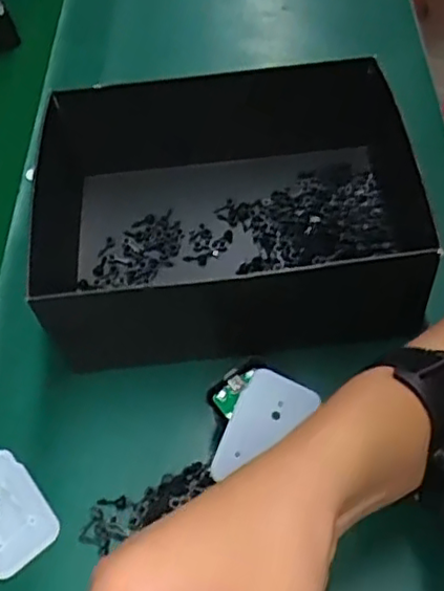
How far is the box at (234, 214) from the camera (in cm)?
45.3
